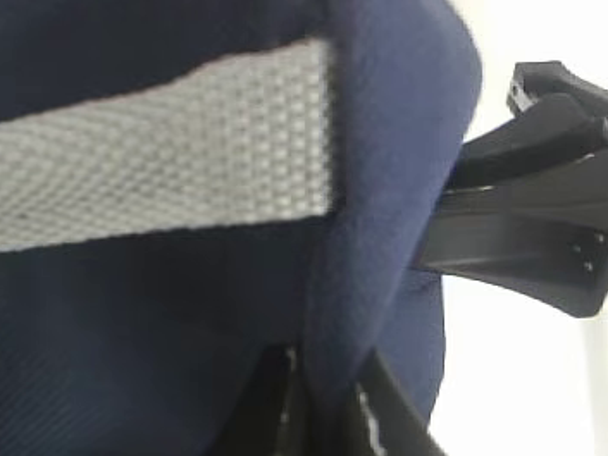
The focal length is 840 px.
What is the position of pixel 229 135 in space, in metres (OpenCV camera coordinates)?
(-0.009, -0.011, 0.099)

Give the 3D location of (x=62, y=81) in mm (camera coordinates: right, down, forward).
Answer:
(-35, -22, 123)

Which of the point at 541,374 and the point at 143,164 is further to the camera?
the point at 541,374

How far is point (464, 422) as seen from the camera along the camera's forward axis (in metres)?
0.49

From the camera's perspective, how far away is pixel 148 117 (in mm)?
100

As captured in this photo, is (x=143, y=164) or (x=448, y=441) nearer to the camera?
(x=143, y=164)

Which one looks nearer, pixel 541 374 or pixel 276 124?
pixel 276 124

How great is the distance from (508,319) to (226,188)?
433mm

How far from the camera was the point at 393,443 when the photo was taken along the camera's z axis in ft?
0.30

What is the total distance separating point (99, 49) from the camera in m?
0.12

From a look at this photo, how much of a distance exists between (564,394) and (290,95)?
509mm

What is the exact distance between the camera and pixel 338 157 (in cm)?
9.9

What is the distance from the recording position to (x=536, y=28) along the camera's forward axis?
1.681 ft

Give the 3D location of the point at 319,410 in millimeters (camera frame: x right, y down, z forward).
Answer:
(2, 22, 102)

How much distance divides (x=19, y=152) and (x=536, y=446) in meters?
0.50

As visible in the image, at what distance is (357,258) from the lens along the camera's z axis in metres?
0.10

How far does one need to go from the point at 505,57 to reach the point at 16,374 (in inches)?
16.44

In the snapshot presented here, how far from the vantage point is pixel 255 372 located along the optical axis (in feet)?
0.36

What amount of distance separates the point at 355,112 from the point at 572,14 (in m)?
0.49

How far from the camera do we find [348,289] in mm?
101

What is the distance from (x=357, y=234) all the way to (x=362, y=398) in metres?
0.02
